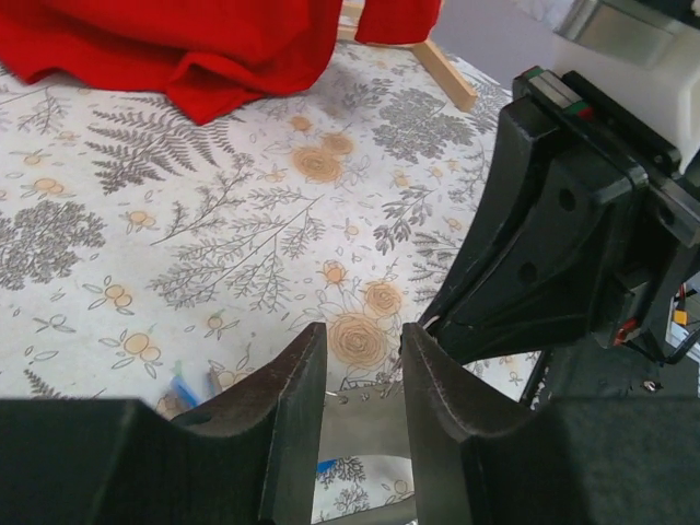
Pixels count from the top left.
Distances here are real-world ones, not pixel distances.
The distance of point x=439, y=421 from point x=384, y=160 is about 0.387 meters.
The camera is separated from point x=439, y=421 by 0.071 meters.
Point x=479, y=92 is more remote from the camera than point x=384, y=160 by 0.163 meters.
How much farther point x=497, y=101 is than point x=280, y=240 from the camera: 0.266 meters.
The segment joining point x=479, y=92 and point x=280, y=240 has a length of 0.399 meters.
